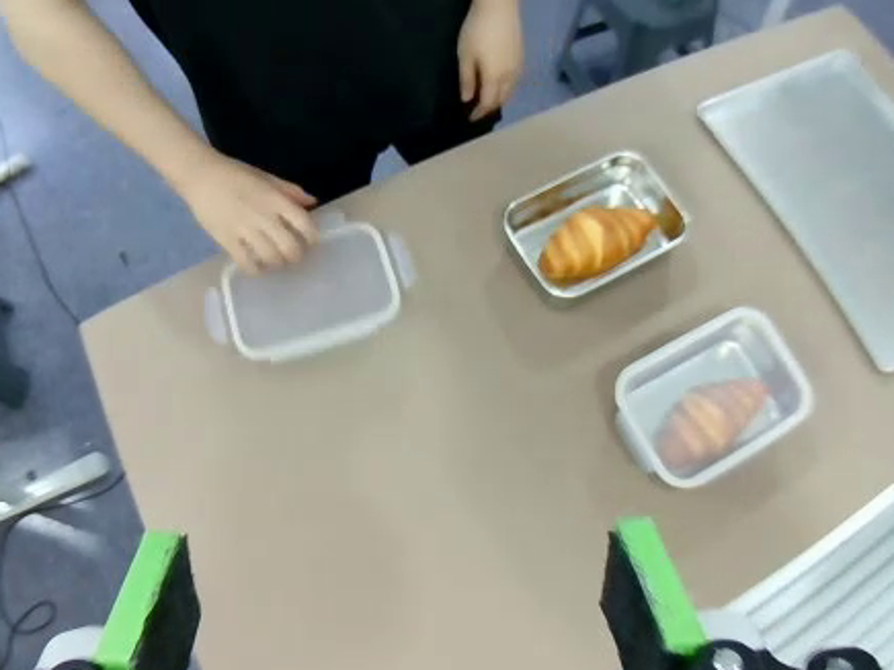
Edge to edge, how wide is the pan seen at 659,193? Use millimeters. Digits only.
127
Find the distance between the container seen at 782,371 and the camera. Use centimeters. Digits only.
69.8
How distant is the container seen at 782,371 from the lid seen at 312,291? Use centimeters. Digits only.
50.2
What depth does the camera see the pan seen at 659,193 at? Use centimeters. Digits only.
78.9
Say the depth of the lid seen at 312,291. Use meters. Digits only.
0.789
